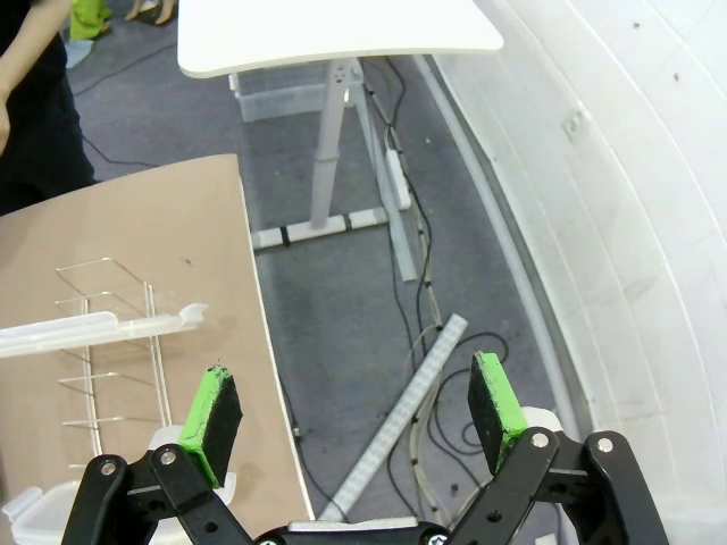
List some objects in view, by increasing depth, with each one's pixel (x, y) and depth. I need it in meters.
- clear plastic container: [101, 327]; 0.249 m
- metal wire rack: [83, 384]; 0.372 m
- white table: [216, 38]; 0.570 m
- white power strip: [414, 394]; 1.285 m
- grey metal strip: [404, 260]; 1.446 m
- white power strip: [401, 190]; 1.503 m

